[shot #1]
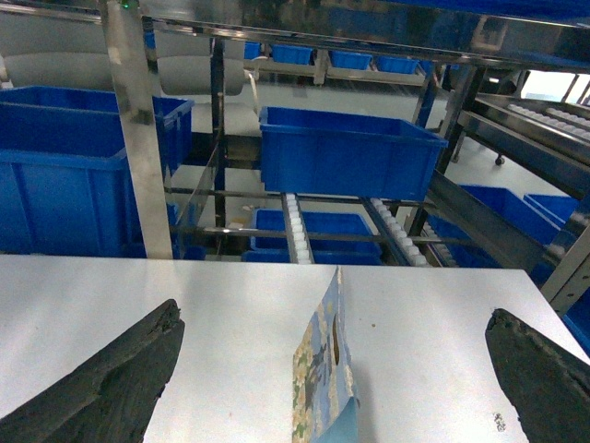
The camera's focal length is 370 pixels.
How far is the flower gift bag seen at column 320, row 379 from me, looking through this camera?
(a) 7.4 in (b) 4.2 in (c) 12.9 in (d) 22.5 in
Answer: (c) 12.9 in
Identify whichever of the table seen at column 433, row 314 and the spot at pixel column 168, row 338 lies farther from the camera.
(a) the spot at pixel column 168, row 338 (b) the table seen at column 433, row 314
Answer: (b) the table seen at column 433, row 314
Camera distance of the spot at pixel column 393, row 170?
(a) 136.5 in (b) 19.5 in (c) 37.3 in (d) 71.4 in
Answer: (c) 37.3 in
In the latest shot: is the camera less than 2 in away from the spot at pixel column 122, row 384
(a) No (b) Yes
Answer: (a) No
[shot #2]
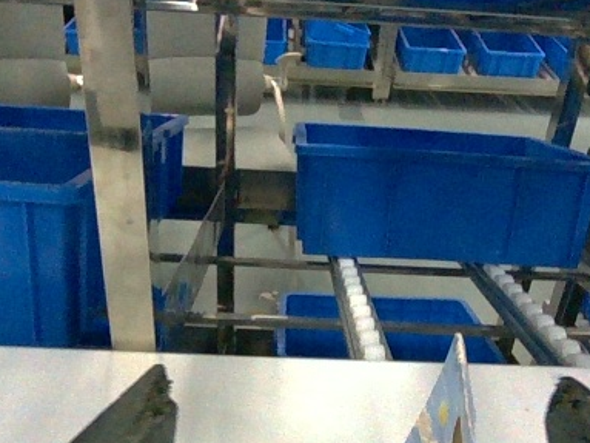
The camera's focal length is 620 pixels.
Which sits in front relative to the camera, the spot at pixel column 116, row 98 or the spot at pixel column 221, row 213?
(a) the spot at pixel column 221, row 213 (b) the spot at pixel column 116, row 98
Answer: (b) the spot at pixel column 116, row 98
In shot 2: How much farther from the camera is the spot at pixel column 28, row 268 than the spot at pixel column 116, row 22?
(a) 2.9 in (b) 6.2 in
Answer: (b) 6.2 in
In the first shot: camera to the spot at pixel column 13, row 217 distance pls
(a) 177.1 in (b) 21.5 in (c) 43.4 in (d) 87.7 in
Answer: (b) 21.5 in
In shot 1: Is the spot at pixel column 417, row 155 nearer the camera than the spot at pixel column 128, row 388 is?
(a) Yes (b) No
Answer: (b) No
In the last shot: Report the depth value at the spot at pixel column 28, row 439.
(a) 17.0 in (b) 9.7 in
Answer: (a) 17.0 in
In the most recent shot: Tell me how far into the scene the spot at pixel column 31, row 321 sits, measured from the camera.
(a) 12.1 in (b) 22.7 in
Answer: (b) 22.7 in
